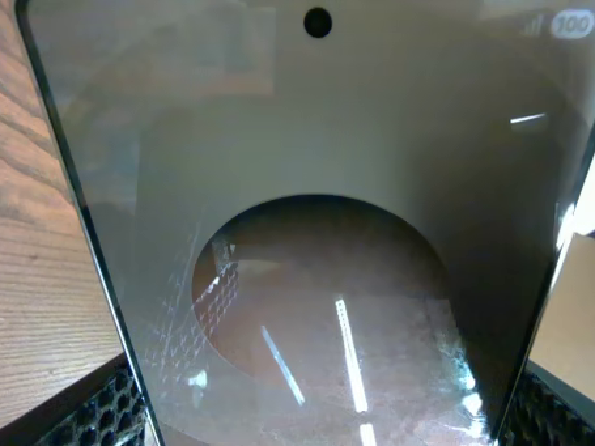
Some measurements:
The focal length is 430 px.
depth to the spot at pixel 50,395 (m) = 0.283
camera-to-spot at pixel 264,338 distance (m) = 0.077
estimated depth of the spot at pixel 310,293 (m) = 0.072
